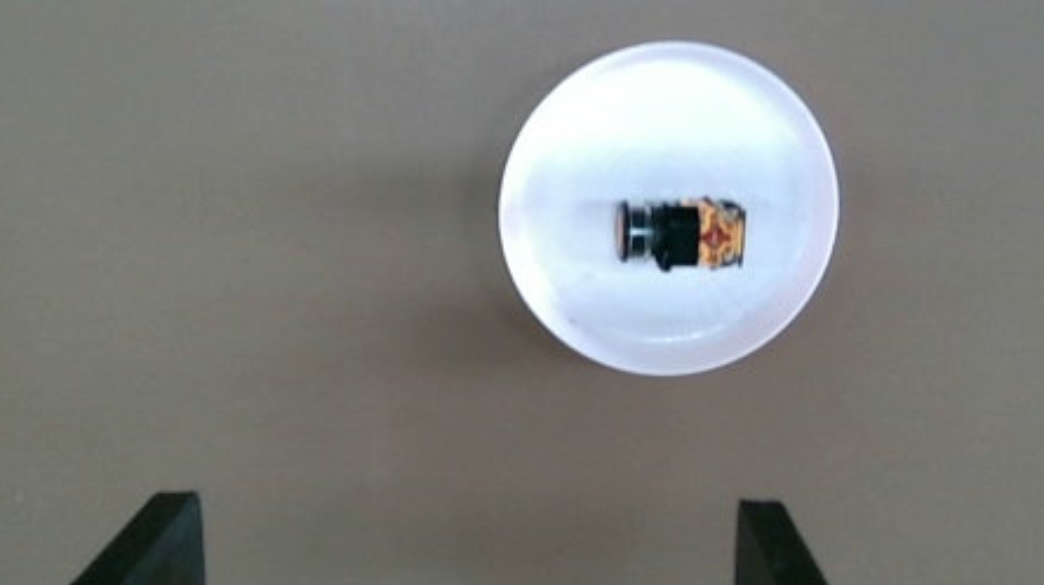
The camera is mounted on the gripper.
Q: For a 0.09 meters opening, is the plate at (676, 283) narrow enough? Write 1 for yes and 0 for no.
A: 0
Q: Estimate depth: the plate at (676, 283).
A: 517 millimeters or so.
